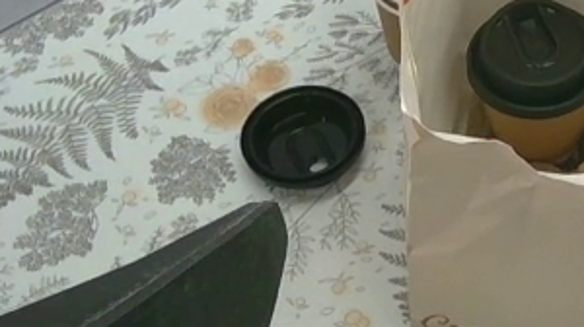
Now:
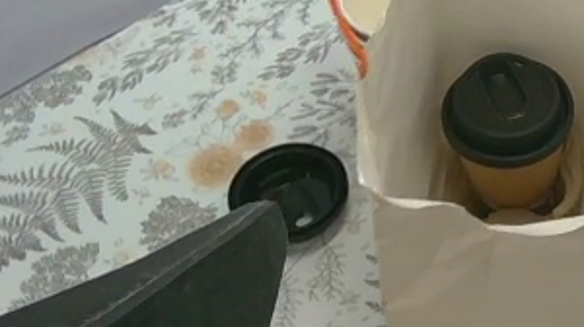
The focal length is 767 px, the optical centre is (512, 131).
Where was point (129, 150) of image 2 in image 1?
[140, 87]
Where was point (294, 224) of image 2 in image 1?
[309, 170]
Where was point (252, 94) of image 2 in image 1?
[268, 33]
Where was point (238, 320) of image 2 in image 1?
on the gripper
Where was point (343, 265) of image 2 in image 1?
[358, 214]
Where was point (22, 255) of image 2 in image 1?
[28, 190]
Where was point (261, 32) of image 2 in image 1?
out of view
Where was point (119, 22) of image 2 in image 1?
out of view
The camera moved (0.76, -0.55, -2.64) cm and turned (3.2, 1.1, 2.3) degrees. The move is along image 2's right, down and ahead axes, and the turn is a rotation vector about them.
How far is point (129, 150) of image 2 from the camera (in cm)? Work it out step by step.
Match in image 1: (140, 87)
Lens distortion: small
Without the rotation = (140, 87) rotated by (-3.2, -1.1, -2.3) degrees = (121, 145)
Parallax in x = 121 - 129 = -8 px, too small to triangulate
Depth by eye: about 61.5 cm
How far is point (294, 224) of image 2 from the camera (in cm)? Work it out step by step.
Match in image 1: (309, 170)
Lens distortion: small
Without the rotation = (309, 170) rotated by (-3.2, -1.1, -2.3) degrees = (295, 222)
Parallax in y = 222 - 224 = -2 px, too small to triangulate
Depth by eye: about 58.0 cm
